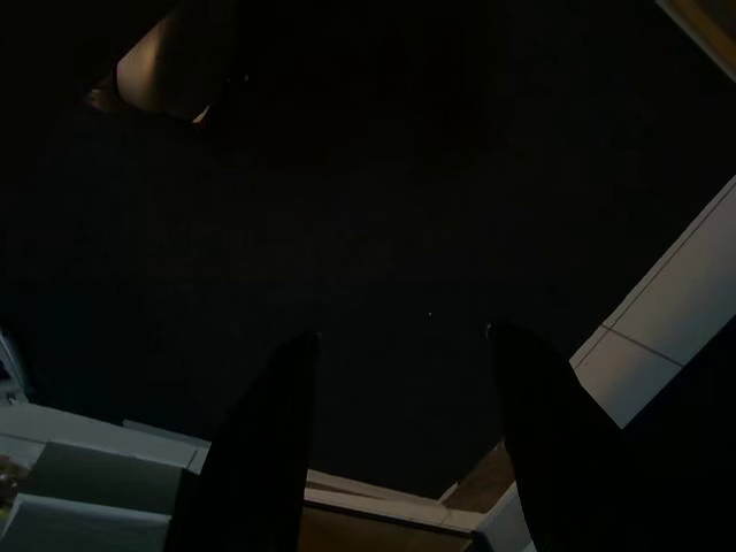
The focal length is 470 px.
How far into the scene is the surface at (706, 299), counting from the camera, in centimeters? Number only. 89.6
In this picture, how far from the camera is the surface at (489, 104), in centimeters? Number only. 63.5
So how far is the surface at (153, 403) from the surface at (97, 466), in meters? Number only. 0.171
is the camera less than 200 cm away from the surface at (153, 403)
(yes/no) yes
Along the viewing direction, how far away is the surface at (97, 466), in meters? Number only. 0.832
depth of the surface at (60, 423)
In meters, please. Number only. 0.804
